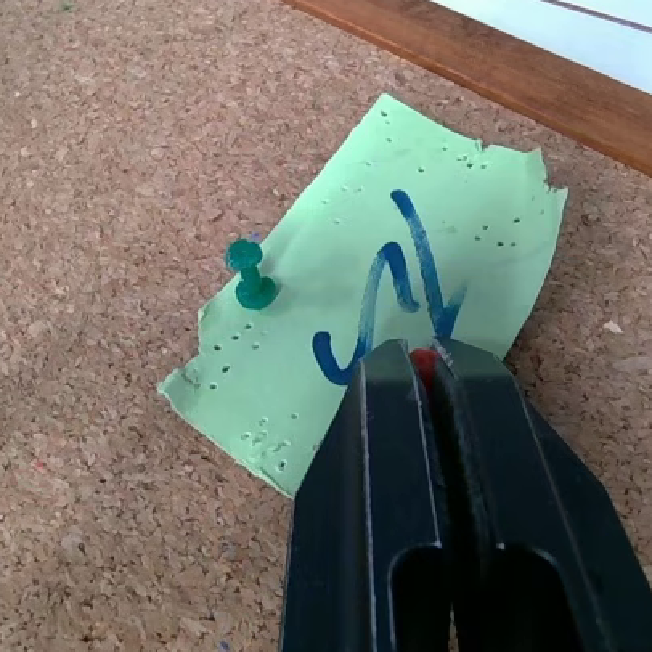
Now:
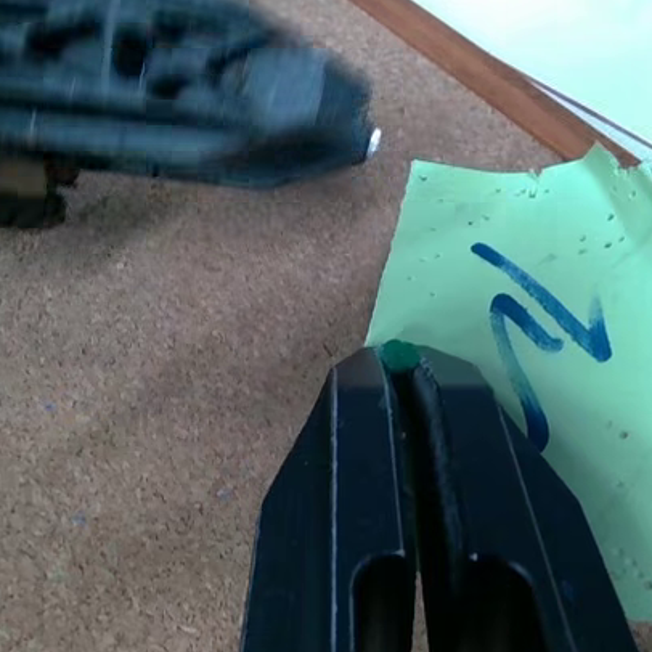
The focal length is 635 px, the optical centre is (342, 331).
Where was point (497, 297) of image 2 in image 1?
moved
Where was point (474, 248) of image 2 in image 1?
moved
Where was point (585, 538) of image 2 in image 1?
on the gripper
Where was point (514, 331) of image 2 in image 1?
moved
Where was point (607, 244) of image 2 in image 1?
moved
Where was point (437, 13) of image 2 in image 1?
out of view
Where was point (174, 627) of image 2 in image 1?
out of view
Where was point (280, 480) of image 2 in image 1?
on the gripper
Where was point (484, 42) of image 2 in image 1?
out of view
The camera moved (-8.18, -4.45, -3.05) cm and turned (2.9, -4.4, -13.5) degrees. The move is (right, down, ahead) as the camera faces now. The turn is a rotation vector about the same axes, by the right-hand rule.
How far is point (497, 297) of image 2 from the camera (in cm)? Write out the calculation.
Match in image 1: it moved, so can't triangulate
Depth ≈ 11.1 cm
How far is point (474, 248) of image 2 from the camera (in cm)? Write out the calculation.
Match in image 1: it moved, so can't triangulate
Depth ≈ 11.7 cm
